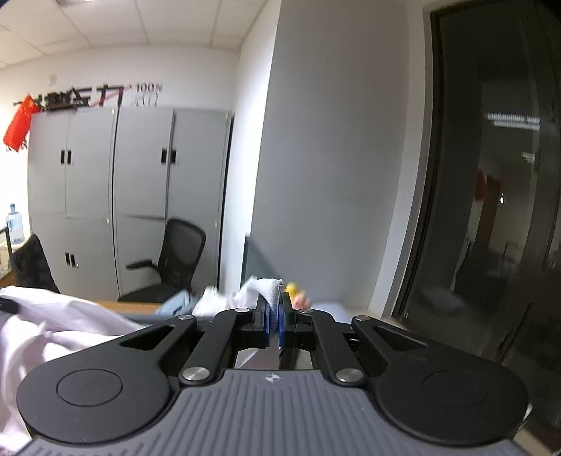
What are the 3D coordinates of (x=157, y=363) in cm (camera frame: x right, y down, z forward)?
(-3.3, 3.2, 5.7)

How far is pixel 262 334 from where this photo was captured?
0.300 ft

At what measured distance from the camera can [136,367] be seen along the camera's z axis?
5.4cm

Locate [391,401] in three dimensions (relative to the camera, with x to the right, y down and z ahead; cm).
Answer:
(2.3, 3.5, 4.6)

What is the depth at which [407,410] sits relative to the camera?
0.139 ft

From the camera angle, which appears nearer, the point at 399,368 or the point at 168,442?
the point at 168,442

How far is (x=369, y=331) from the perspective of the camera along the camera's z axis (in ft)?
0.260

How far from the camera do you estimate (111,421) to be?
3.5 centimetres

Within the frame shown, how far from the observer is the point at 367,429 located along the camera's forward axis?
40 millimetres

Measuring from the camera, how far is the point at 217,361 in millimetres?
62

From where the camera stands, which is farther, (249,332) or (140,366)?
(249,332)

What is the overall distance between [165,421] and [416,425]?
1.98 inches

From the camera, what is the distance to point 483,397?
1.58 inches

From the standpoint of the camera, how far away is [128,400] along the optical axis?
0.138 ft

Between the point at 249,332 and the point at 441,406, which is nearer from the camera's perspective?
the point at 441,406

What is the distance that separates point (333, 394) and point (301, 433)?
0.014 m

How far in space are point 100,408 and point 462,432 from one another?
76mm

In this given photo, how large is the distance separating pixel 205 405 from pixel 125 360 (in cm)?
2.8

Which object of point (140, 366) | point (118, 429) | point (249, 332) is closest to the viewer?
point (118, 429)

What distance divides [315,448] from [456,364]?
46mm

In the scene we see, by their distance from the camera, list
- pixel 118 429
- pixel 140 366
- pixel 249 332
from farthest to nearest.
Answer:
pixel 249 332
pixel 140 366
pixel 118 429

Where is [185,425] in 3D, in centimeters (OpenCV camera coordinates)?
(-1.9, 3.6, 3.9)
